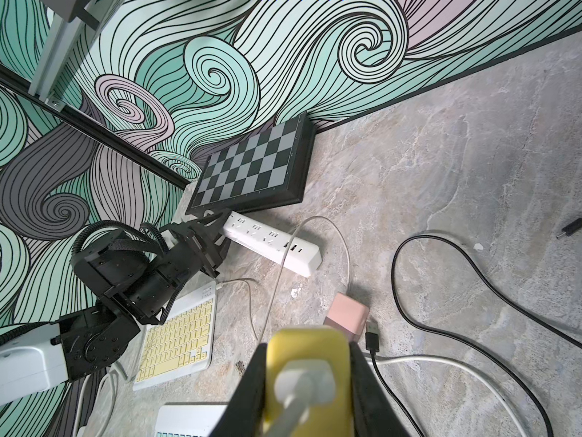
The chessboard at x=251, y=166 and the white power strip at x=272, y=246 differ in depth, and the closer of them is the white power strip.
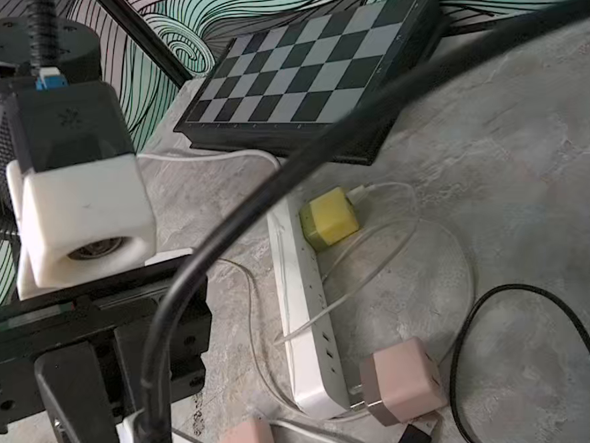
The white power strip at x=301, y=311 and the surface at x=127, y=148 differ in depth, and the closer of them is the surface at x=127, y=148.
